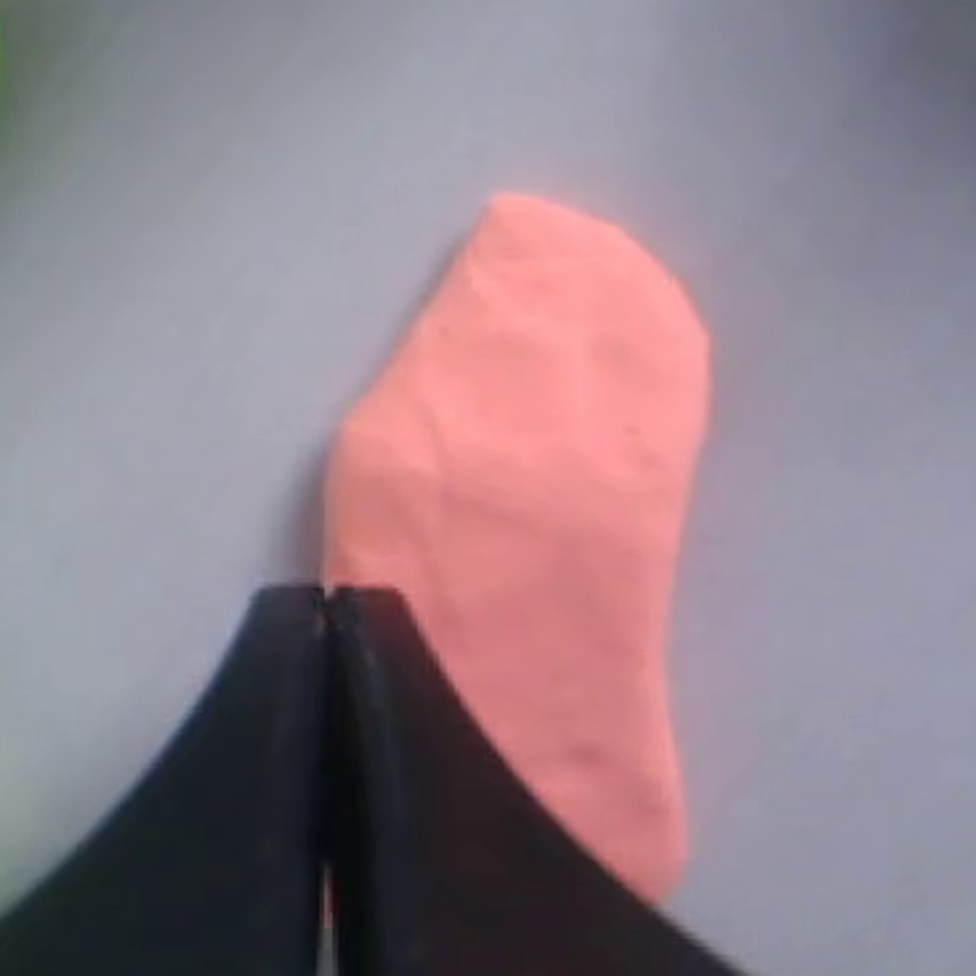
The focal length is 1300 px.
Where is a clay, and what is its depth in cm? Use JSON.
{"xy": [511, 464], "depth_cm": 13.0}
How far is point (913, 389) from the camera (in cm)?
13.4
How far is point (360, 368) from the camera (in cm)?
14.4
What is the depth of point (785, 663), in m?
0.138
